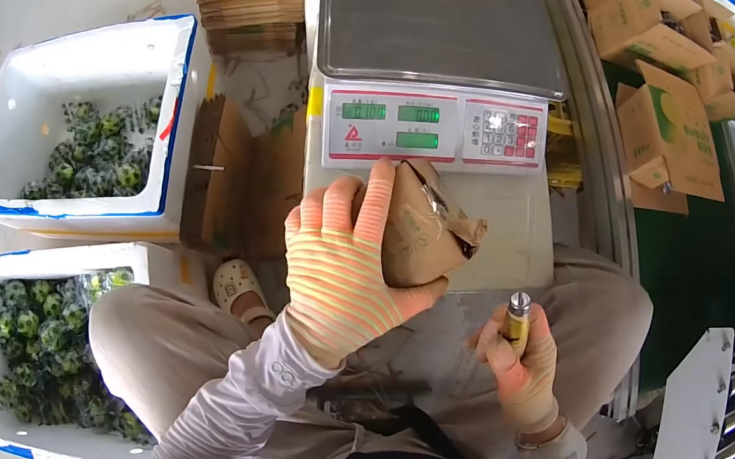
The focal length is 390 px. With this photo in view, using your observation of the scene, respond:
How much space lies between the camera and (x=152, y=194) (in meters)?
0.509

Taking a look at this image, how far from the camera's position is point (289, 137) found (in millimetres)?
735

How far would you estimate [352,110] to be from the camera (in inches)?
18.86

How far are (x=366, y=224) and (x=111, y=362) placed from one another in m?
0.285

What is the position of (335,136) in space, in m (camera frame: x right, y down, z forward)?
(-0.041, -0.118, 0.484)

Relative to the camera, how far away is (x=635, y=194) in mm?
523

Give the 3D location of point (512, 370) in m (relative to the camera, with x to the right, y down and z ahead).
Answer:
(0.122, 0.119, 0.300)

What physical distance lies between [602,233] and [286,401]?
0.527 m

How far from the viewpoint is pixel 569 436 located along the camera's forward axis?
320 millimetres

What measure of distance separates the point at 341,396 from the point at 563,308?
50.0 centimetres

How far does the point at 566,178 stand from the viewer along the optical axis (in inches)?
36.58

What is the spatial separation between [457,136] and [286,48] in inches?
24.49

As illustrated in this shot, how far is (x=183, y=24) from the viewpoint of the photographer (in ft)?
1.861

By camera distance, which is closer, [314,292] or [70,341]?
[314,292]

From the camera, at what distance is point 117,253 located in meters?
0.488

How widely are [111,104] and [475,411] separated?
1.018 meters

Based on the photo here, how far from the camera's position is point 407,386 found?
79.0 centimetres

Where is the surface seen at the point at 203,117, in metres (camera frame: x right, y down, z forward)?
(-0.294, -0.200, 0.639)

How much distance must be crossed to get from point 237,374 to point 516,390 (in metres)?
0.235
